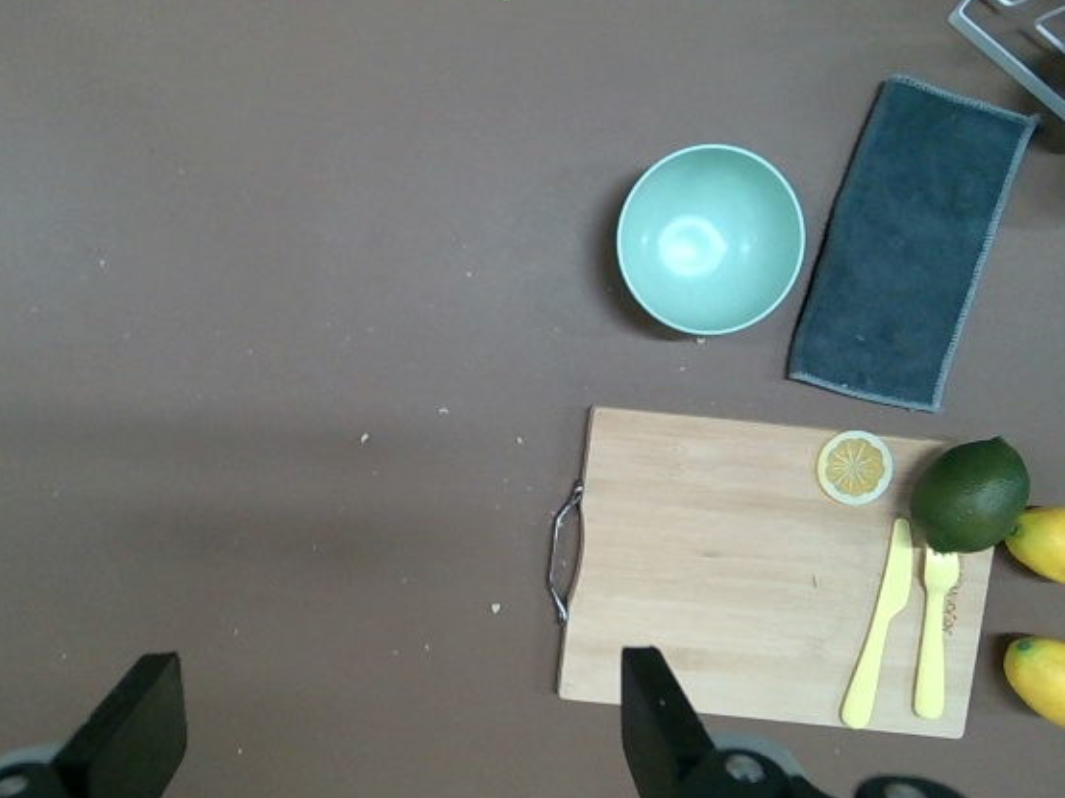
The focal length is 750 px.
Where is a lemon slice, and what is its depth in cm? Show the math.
Location: (854, 462)
Endpoints: (817, 468), (892, 468)
Size in the image = 892 - 817 = 75 px
Physical size: about 5.9 cm
Depth = focal length * physical size / size in the image = 750 * 5.9 / 75 = 59.0 cm
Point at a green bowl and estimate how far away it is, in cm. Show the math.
Location: (712, 222)
Endpoints: (711, 145), (711, 333)
Size in the image = 333 - 145 = 188 px
Physical size: about 13.4 cm
Depth = focal length * physical size / size in the image = 750 * 13.4 / 188 = 53.5 cm
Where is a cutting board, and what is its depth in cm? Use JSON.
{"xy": [721, 560], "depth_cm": 58.3}
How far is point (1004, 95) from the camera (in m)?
0.563
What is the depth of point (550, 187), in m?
0.572
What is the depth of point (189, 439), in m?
0.589
